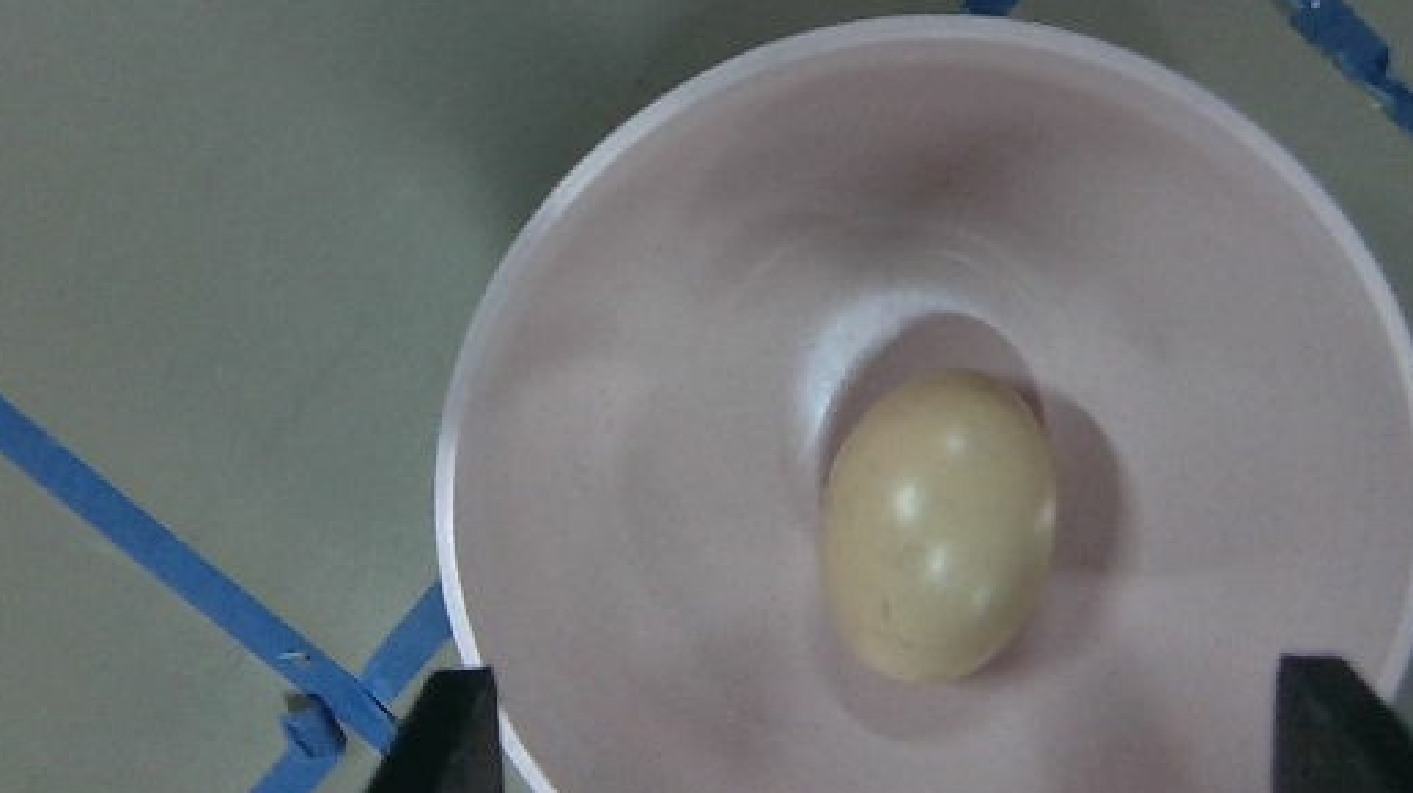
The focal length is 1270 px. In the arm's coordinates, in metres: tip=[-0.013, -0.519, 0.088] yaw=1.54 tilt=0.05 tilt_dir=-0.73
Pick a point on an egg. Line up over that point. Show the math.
Egg: at (939, 509)
Where the gripper would land: (861, 517)
Error right in the picture ~ 0.013 m
Error up in the picture ~ 0.002 m
Picture right, in the arm's axes = (cos(yaw), sin(yaw)) = (cos(1.54), sin(1.54)) = (0.031, 1.000)
Picture up, in the arm's axes = (-sin(yaw), cos(yaw)) = (-1.000, 0.031)
Move = error right * picture right + error up * picture up = 0.013 * (0.031, 1.000) + 0.002 * (-1.000, 0.031) = (-0.002, 0.013) m
New position = tip + move = (-0.013, -0.519) + (-0.002, 0.013) = (-0.015, -0.506) m
Distance to move = sqrt((-0.002)**2 + 0.013**2) = 0.013 m
Lined up before the move (within 0.02 m)? 0.013 < 0.02, so yes
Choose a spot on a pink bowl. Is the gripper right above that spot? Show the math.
Pink bowl: at (871, 201)
Where the gripper would land: (861, 517)
Error right in the picture ~ 0.002 m
Error up in the picture ~ 0.054 m
Picture right, in the arm's axes = (cos(yaw), sin(yaw)) = (cos(1.54), sin(1.54)) = (0.031, 1.000)
Picture up, in the arm's axes = (-sin(yaw), cos(yaw)) = (-1.000, 0.031)
Move = error right * picture right + error up * picture up = 0.002 * (0.031, 1.000) + 0.054 * (-1.000, 0.031) = (-0.054, 0.004) m
New position = tip + move = (-0.013, -0.519) + (-0.054, 0.004) = (-0.067, -0.515) m
Distance to move = sqrt((-0.054)**2 + 0.004**2) = 0.054 m
Lined up (within 0.02 m)? 0.054 >= 0.02, so no
